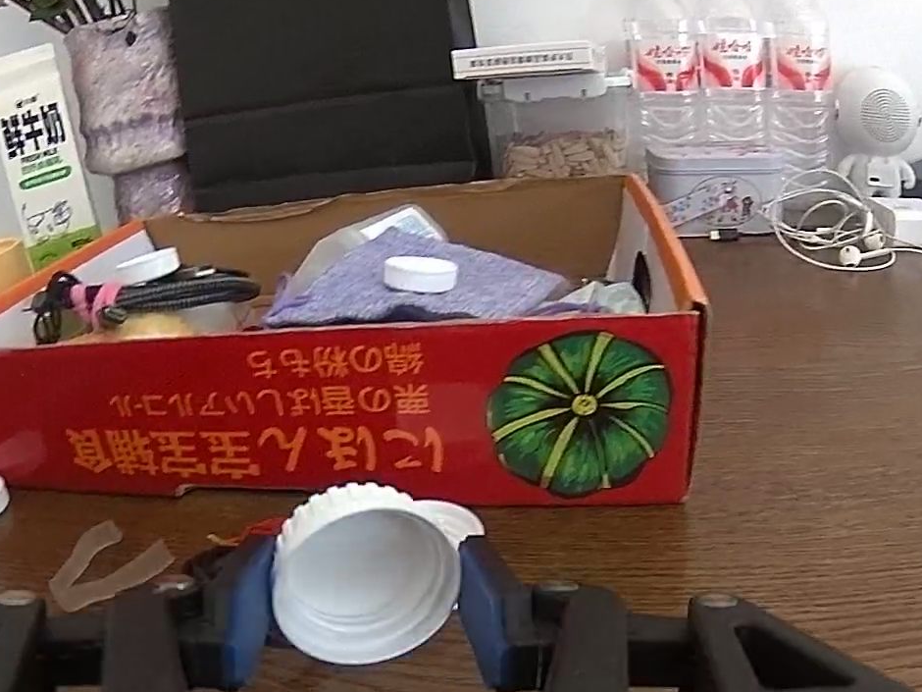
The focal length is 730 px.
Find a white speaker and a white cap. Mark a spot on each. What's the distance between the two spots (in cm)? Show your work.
White speaker: at (881, 116), depth ≈ 47.3 cm
White cap: at (428, 276), depth ≈ 28.4 cm
Difference across the image ≈ 44.7 cm
Depth difference = 47.3 - 28.4 = 18.9 cm
Distance = sqrt(difference across the image^2 + depth difference^2) = sqrt(44.7^2 + 18.9^2) = 48.5 cm
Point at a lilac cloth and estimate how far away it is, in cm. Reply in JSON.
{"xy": [493, 285], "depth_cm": 30.1}
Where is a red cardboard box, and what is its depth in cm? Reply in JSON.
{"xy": [526, 408], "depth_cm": 22.7}
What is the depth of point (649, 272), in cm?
29.5
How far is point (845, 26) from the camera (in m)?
0.500
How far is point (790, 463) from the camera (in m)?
0.240
